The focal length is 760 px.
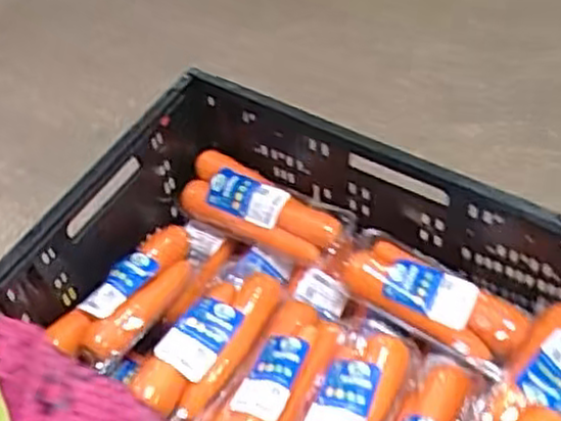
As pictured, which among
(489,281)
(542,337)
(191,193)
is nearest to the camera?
(542,337)

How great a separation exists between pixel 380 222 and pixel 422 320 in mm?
143

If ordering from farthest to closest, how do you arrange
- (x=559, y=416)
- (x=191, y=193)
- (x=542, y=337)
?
(x=191, y=193)
(x=542, y=337)
(x=559, y=416)

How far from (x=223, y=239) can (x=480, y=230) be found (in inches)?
13.12

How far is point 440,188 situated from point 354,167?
116 mm

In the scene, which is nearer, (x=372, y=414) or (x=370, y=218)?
(x=372, y=414)

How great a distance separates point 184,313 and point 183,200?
18.0 cm

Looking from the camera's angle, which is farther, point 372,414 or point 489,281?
point 489,281

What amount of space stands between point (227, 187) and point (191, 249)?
0.098 metres

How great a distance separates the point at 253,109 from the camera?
923 mm

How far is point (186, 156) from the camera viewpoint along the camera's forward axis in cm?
100.7

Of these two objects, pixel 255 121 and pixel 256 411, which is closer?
pixel 256 411

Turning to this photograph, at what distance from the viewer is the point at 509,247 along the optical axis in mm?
840

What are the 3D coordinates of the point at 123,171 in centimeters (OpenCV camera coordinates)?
(-18.6, -4.6, 91.3)

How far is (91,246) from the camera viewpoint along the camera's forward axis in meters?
0.974

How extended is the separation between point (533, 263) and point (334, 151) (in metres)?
0.262

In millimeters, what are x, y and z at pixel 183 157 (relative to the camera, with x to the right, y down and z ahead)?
(-126, -69, 1005)

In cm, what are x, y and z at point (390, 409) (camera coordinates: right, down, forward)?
(11.7, 21.0, 80.4)

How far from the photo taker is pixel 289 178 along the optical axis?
3.267 ft

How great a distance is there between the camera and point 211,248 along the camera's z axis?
1000mm

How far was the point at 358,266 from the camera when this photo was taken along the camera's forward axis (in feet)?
2.961

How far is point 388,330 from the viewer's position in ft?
2.884

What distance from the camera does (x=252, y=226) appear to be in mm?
968
